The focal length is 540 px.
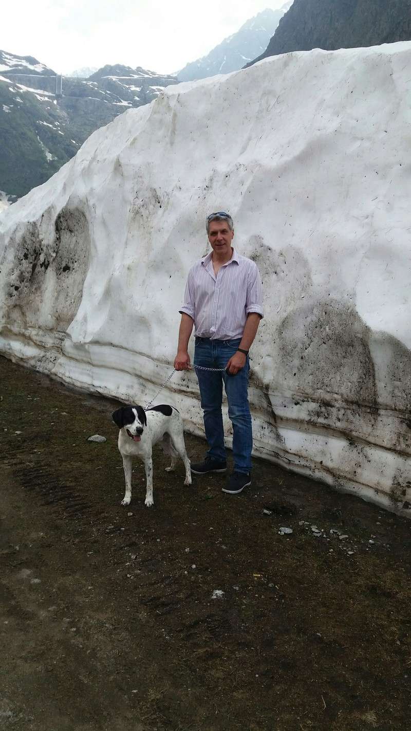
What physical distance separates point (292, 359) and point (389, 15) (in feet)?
203

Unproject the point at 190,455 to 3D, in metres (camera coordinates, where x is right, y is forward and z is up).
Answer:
(-0.15, 5.32, -0.89)

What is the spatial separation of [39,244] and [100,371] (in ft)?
9.46

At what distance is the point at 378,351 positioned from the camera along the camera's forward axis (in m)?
4.31

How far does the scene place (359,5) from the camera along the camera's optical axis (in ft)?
195

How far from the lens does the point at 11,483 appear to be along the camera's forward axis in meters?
4.49

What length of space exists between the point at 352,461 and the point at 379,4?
66870 mm

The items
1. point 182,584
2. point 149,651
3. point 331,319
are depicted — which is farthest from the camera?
point 331,319

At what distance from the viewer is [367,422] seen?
4379 mm

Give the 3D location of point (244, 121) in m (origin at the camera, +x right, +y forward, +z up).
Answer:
(0.45, 6.20, 2.82)

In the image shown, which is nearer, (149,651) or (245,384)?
(149,651)

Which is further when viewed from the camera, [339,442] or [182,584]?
[339,442]

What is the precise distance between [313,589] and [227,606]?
54cm

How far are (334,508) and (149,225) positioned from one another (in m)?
4.23

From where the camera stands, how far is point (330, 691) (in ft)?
7.98

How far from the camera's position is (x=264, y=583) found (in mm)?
3238

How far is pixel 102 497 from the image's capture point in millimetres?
4309

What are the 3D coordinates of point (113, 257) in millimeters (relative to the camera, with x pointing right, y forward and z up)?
(-1242, 7266, 1464)

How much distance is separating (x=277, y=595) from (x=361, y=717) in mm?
890

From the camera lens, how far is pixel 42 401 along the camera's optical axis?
683cm

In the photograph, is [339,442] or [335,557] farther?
[339,442]

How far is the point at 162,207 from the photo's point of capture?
6.71 meters

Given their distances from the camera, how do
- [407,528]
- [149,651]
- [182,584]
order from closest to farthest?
[149,651]
[182,584]
[407,528]
